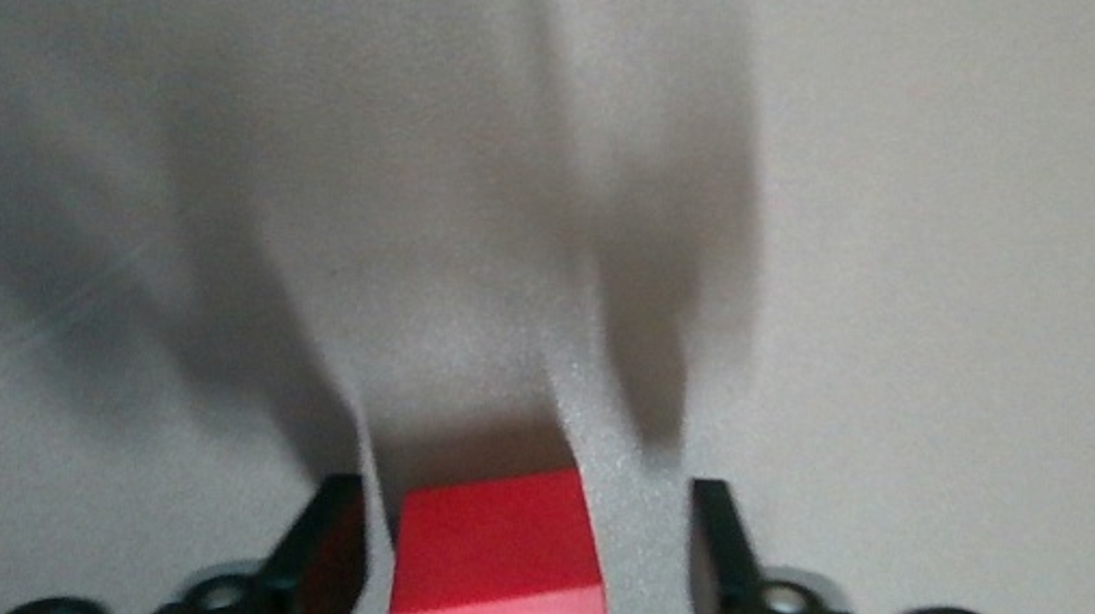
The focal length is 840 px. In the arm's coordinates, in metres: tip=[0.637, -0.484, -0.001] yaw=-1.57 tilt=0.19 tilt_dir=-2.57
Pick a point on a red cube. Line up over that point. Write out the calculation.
Red cube: pixel (498, 606)
Going straight down, the gripper lands at: (527, 553)
Error right in the picture ≈ -0.005 m
Error up in the picture ≈ 0.014 m (measured parallel to the ground, though from here the point appears below the landing spot)
Picture right, in the arm's axes = (cos(yaw), sin(yaw)) = (cos(-1.57), sin(-1.57)) = (0.001, -1.000)
Picture up, in the arm's axes = (-sin(yaw), cos(yaw)) = (1.000, 0.001)
Move = error right · picture right + error up · picture up = -0.005 · (0.001, -1.000) + 0.014 · (1.000, 0.001) = (0.014, 0.005) m
Target = tip + move = (0.637, -0.484) + (0.014, 0.005) = (0.651, -0.479) m
Length of the move = √(0.014² + 0.005²) = 0.015 m
Lined up before moving (within 0.02 m)? 0.015 < 0.02, so yes
